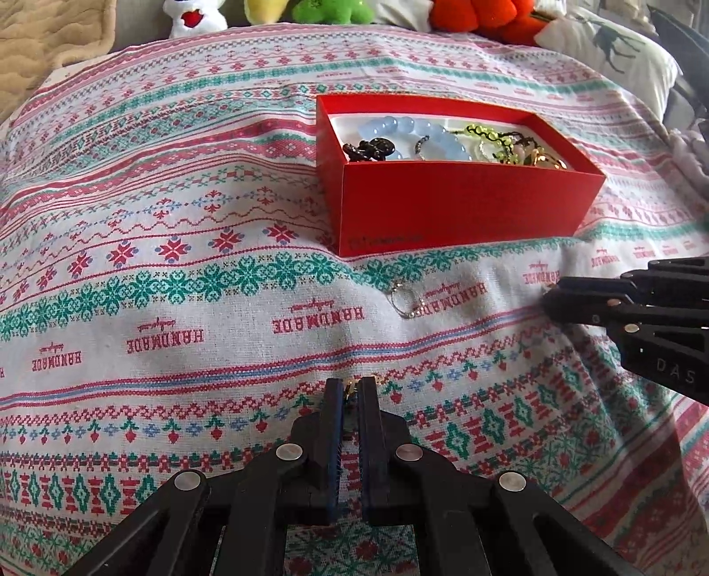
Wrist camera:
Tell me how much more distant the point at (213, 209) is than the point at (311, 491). 0.098 m, approximately.
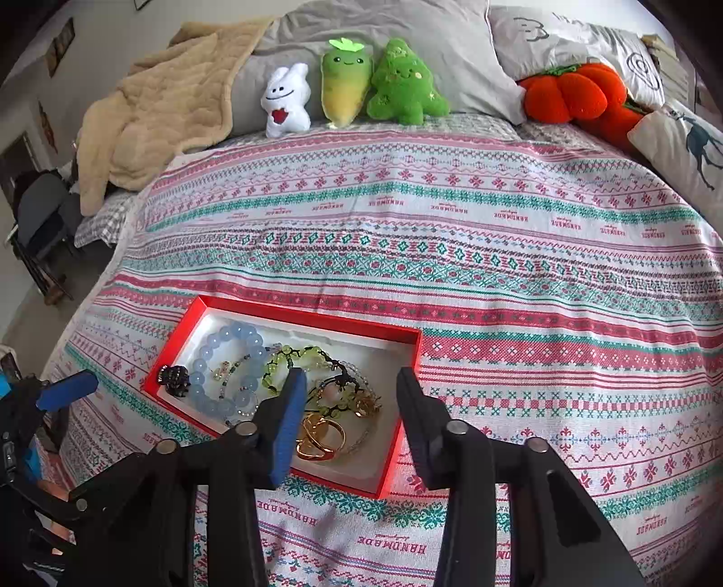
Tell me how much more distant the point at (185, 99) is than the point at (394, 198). 0.272 m, approximately.
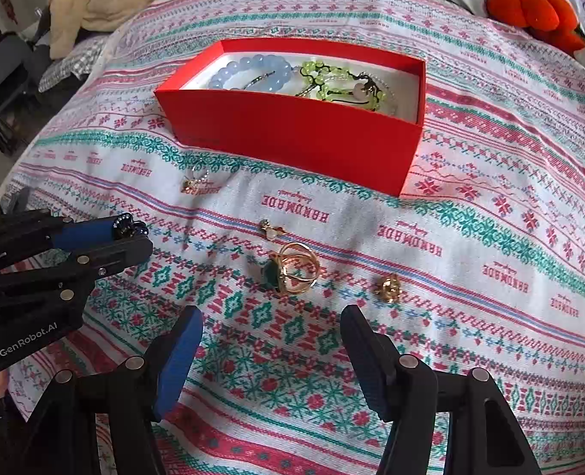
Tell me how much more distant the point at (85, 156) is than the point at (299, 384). 0.102 m, approximately.
